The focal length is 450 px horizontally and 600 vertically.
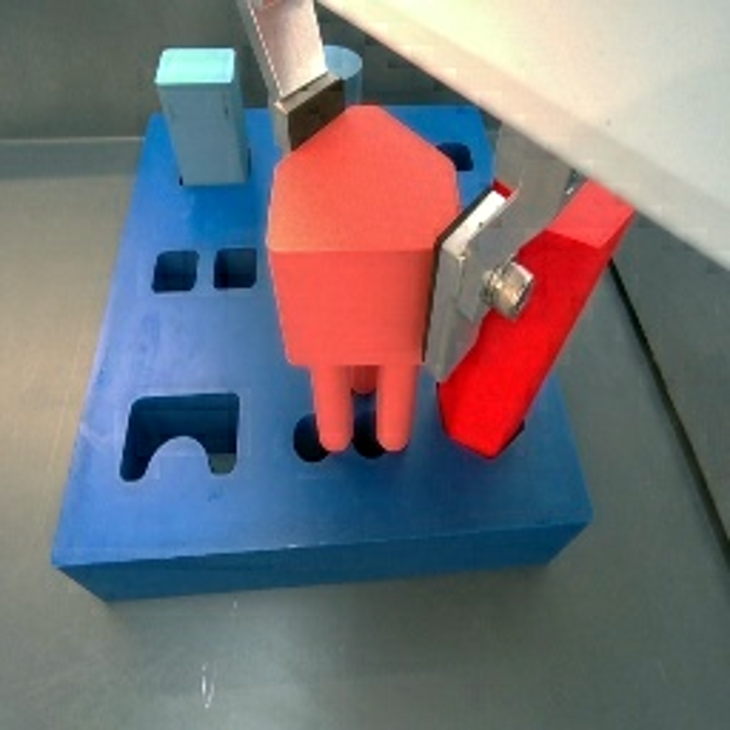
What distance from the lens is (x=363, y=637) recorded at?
0.217 meters

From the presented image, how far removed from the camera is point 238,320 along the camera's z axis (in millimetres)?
231

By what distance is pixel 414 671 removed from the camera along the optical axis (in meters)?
0.211

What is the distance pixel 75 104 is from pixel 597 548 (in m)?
0.440

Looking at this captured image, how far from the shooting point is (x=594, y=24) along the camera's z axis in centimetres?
6.4

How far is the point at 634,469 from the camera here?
0.259m

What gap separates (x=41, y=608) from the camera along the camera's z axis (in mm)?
216

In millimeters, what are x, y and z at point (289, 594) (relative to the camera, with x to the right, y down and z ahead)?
(-34, 87, 224)

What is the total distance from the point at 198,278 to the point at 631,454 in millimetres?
263

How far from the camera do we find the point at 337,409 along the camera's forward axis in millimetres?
167

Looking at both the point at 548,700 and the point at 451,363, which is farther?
the point at 548,700

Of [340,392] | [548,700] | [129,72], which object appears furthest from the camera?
[129,72]

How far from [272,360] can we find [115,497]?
0.270 ft

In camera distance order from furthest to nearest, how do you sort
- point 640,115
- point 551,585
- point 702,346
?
1. point 702,346
2. point 551,585
3. point 640,115

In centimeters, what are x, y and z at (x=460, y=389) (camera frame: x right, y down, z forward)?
(4.3, 0.8, 18.6)

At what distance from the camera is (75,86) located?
1.134 feet

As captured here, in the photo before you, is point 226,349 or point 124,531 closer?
point 124,531

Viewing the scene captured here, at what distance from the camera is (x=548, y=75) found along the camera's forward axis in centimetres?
6.7

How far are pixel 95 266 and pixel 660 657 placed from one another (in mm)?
380

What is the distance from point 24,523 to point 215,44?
27.9 cm

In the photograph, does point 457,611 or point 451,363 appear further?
point 457,611

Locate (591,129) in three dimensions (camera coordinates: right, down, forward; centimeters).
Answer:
(3.5, -2.6, 6.5)

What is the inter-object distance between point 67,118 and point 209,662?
0.340 meters
